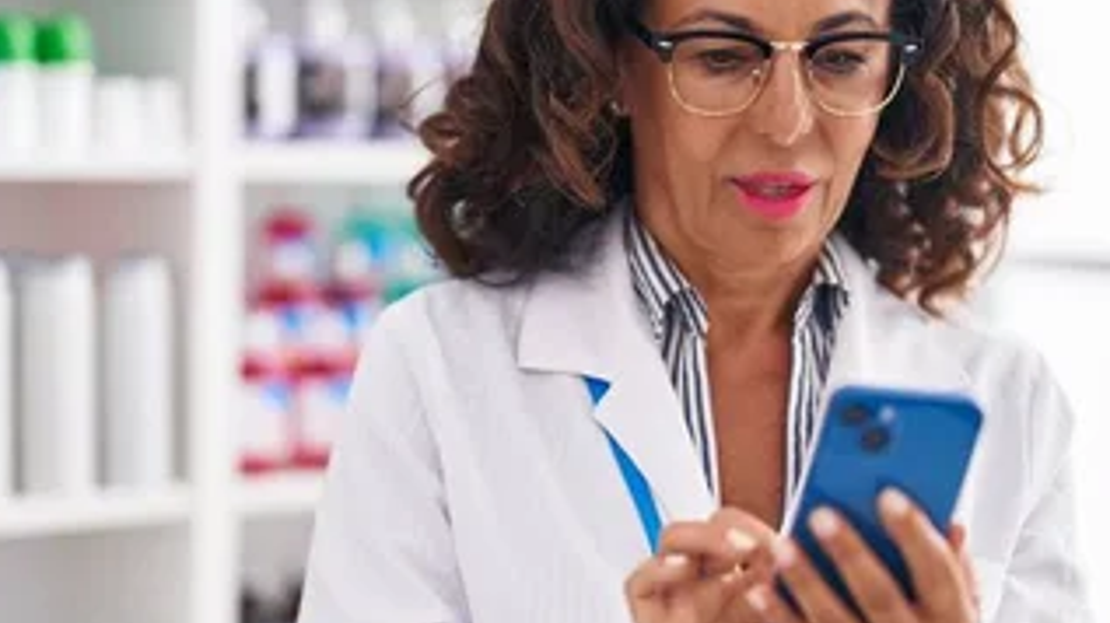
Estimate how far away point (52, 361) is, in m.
2.783
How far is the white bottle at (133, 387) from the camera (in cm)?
284.2
